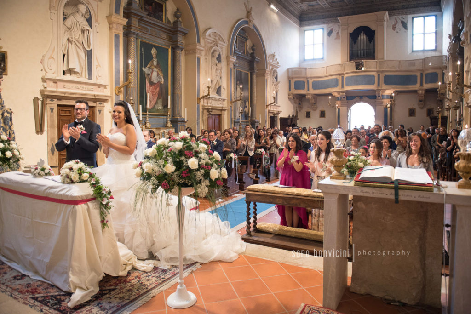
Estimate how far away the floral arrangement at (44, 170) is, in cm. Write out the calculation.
Edge pixels: (31, 173), (53, 172)
True size ≈ 24.2 cm
Size in the image = √((53 − 31)² + (173 − 172)²) = 22 px
Focal length ≈ 350 px
Depth = focal length × true size ÷ size in the image = 350 × 24.2 ÷ 22 = 385.0 cm
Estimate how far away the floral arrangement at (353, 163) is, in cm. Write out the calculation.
Edge pixels: (343, 173), (364, 156)
True size ≈ 26.9 cm
Size in the image = √((364 − 343)² + (173 − 156)²) = 27 px
Depth = focal length × true size ÷ size in the image = 350 × 26.9 ÷ 27 = 348.7 cm
